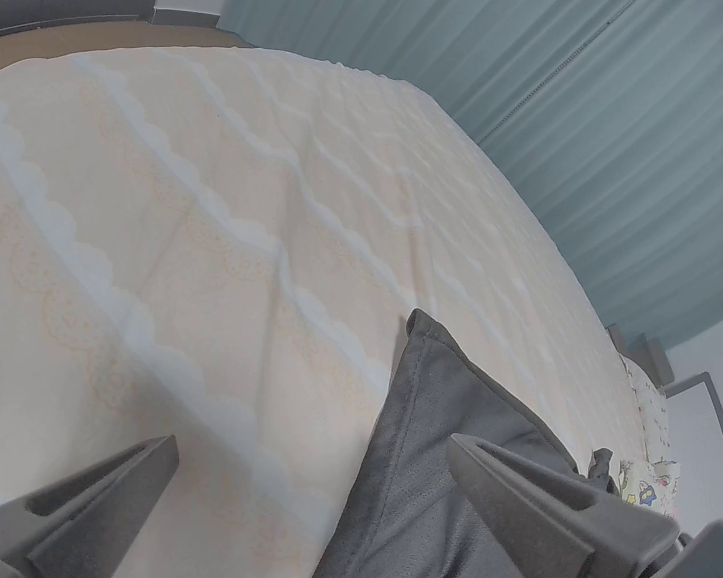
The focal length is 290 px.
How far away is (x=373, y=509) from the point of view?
0.112m

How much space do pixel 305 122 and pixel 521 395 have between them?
0.332 m

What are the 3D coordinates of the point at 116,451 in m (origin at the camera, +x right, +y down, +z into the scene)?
(-0.077, 0.053, 0.066)

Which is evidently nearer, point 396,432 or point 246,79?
point 396,432

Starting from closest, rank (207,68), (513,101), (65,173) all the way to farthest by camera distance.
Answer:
(65,173) < (207,68) < (513,101)

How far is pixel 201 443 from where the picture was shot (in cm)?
8.7

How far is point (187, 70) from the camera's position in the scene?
0.180 metres

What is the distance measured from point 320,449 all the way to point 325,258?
11.0cm

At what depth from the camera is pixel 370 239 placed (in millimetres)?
227

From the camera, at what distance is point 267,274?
0.143 m

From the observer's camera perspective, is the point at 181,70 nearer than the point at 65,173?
No

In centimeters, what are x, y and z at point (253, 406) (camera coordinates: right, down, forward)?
(-4.2, 4.7, 10.6)

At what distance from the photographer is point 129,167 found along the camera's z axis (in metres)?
0.117

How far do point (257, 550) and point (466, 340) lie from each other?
210 millimetres

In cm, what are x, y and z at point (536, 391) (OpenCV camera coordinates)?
(19.3, 10.7, 29.4)

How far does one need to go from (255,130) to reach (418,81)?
4.650ft

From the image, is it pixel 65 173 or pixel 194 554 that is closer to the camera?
pixel 194 554

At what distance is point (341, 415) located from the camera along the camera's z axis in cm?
13.2

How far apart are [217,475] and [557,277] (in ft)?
2.933

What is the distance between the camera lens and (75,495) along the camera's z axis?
0.037 meters

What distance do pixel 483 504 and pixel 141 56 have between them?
324mm

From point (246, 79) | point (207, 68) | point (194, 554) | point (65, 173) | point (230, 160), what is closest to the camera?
point (194, 554)

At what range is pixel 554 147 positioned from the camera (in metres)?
1.186
